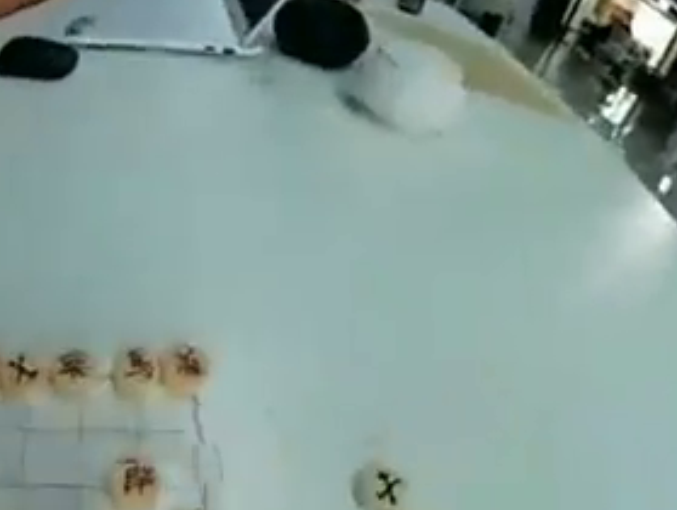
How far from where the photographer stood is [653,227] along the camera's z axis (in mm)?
728

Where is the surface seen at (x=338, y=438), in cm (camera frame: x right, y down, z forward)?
(0.1, 10.1, 27.2)

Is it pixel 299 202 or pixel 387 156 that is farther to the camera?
pixel 387 156

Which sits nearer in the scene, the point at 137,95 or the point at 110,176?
the point at 110,176

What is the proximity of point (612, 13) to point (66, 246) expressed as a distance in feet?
18.439

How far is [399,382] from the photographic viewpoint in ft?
1.038

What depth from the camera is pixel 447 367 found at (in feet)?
1.116

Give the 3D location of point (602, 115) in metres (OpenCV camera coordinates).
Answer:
(2.517, -1.389, 4.302)

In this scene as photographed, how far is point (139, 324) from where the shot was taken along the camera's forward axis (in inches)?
11.09

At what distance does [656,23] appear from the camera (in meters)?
4.043

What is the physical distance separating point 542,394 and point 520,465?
7.1 cm

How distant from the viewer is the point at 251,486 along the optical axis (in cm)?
23.3

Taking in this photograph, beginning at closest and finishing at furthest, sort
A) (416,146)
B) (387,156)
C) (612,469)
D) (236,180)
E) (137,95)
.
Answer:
(612,469), (236,180), (137,95), (387,156), (416,146)

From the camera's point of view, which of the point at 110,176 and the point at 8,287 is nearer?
the point at 8,287

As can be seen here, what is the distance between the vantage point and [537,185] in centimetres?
63.2

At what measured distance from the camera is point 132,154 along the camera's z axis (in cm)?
40.0

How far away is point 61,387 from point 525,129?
2.533ft

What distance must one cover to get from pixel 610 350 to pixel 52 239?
0.474 meters

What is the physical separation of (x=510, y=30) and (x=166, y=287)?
5.686m

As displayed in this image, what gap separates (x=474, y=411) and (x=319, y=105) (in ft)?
1.283

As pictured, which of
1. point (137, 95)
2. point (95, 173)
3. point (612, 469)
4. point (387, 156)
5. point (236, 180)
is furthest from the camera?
point (387, 156)

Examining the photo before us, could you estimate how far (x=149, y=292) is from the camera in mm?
301

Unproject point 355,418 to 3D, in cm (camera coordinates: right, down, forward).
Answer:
(1.1, 9.4, 28.5)
